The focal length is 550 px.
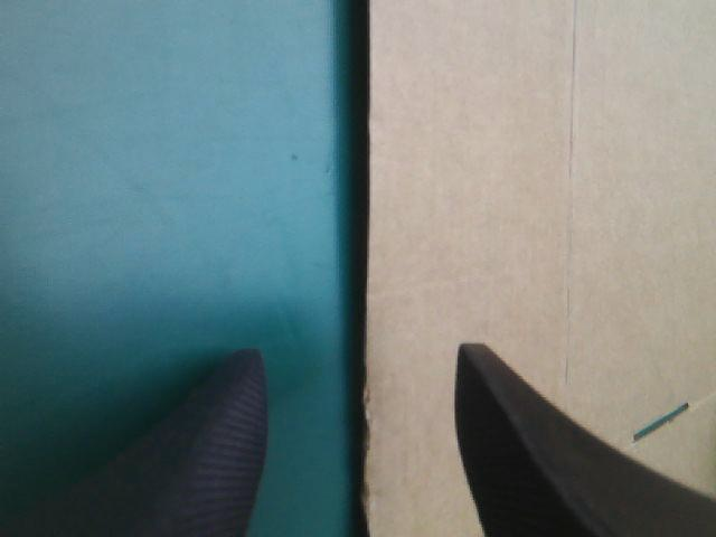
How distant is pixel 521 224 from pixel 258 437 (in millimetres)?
113

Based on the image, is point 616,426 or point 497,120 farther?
point 616,426

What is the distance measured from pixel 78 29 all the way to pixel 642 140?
21.7 centimetres

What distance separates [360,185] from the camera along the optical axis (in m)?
0.140

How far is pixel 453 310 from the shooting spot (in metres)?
0.166

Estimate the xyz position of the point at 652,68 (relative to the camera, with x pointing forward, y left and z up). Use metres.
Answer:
(0.234, -0.126, 0.072)

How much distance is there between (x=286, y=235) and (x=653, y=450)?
23.2 cm

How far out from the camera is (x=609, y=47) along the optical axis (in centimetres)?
21.0

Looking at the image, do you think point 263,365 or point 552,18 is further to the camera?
point 552,18

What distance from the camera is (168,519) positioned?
2.52 inches

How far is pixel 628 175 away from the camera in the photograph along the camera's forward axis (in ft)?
0.747

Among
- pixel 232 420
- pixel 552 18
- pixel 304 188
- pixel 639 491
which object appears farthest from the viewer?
pixel 552 18

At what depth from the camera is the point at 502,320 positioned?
0.182 m

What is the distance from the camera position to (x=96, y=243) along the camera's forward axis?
0.102 metres

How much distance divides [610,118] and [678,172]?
2.73 inches

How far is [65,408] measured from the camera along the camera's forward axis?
0.100m

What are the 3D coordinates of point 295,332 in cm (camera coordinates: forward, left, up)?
(13.0, 1.3, -2.2)
